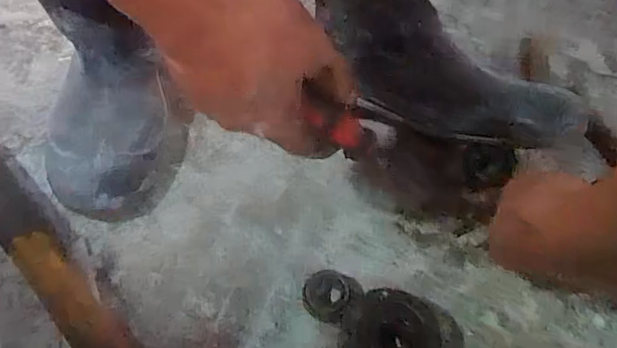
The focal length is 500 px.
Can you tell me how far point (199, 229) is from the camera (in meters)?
0.414

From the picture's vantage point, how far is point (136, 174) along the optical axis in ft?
1.391

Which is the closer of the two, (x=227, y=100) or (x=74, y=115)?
(x=227, y=100)

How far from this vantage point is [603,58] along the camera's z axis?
54.0 cm

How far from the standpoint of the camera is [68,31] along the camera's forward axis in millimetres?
423

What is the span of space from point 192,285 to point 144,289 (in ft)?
0.117

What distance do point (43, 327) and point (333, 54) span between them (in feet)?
0.921

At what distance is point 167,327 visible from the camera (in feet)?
1.184

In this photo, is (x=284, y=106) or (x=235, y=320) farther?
(x=235, y=320)

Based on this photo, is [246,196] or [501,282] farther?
[246,196]

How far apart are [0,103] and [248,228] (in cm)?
29.5

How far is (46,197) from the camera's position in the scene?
429 millimetres

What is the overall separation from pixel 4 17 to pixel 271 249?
435mm

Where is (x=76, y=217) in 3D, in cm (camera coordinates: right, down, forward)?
(-19.3, 3.6, 41.3)

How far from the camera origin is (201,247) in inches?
15.84

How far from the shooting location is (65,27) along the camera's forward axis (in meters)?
0.421

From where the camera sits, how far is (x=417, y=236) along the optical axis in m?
0.410

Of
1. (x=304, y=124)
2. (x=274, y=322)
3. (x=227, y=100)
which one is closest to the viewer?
(x=227, y=100)

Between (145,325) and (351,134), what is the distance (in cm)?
20.2

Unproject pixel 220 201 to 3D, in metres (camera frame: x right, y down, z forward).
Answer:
(-0.076, 0.024, 0.429)

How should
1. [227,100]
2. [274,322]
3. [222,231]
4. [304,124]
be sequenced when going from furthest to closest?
[222,231] > [274,322] > [304,124] > [227,100]

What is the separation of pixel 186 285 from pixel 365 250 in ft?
0.470

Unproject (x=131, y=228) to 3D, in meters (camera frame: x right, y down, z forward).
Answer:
(-0.147, 0.045, 0.413)
